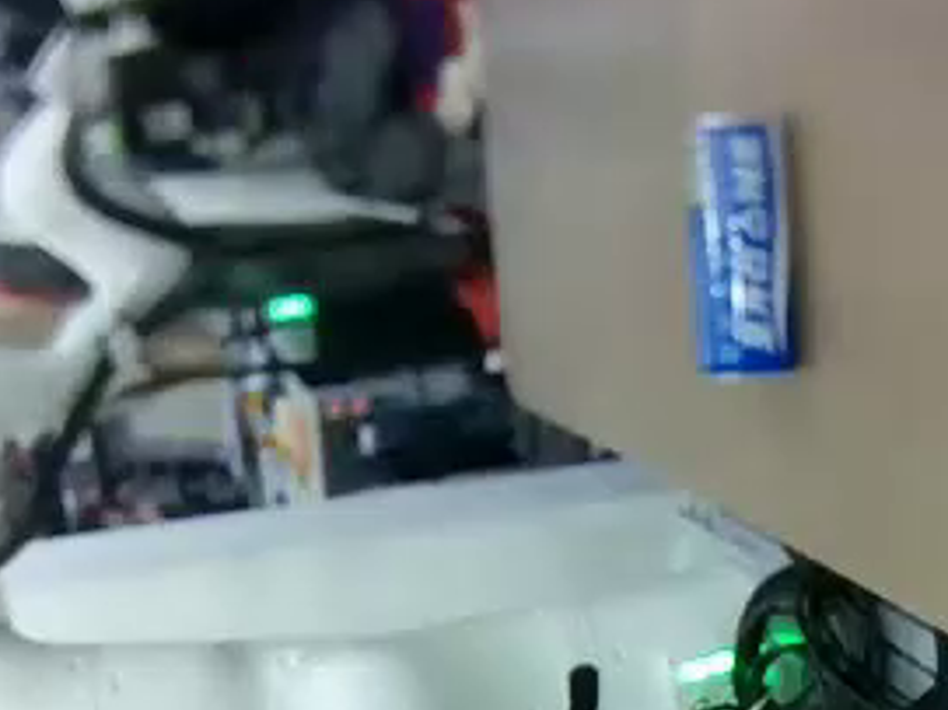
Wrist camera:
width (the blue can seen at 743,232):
0.049 metres
